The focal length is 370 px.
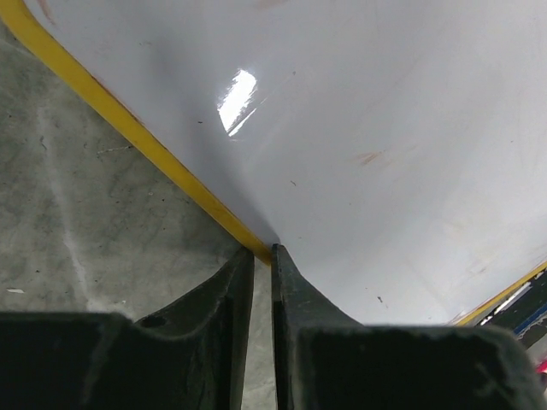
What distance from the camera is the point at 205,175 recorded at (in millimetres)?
122

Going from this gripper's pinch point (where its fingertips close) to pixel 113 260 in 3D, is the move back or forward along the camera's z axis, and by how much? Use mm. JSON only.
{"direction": "back", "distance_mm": 19}

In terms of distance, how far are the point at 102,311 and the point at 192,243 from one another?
1.77 inches

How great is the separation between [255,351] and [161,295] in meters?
0.072

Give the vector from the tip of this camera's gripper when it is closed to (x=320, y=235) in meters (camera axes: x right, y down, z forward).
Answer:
(0.026, -0.005, 0.009)

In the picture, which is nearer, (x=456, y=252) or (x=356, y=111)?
(x=356, y=111)

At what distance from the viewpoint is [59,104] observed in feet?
0.314

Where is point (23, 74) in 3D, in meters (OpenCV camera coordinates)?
(-0.061, -0.032, 0.089)

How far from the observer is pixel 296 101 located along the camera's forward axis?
0.387 ft

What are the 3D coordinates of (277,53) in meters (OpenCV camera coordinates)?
(0.001, -0.044, 0.107)

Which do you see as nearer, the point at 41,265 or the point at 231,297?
the point at 231,297

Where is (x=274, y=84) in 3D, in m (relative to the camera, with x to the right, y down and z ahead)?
(0.000, -0.037, 0.112)

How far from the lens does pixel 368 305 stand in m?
0.203

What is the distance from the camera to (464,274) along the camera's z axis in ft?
0.739

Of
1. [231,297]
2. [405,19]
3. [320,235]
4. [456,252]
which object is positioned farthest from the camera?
[456,252]

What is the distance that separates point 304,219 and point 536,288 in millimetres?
238

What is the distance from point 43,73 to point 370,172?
0.372 feet

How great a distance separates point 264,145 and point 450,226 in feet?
0.393

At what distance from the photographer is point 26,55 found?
0.287 ft

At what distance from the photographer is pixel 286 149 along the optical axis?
0.127m

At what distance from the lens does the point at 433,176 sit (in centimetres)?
16.3

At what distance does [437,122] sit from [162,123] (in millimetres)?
104

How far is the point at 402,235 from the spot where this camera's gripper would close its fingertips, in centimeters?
7.5

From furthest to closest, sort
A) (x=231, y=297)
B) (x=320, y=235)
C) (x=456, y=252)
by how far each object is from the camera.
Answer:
(x=456, y=252) → (x=320, y=235) → (x=231, y=297)

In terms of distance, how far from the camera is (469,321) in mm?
267

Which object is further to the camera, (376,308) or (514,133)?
(376,308)

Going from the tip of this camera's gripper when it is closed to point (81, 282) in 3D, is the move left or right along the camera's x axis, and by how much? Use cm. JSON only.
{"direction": "left", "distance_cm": 6.2}
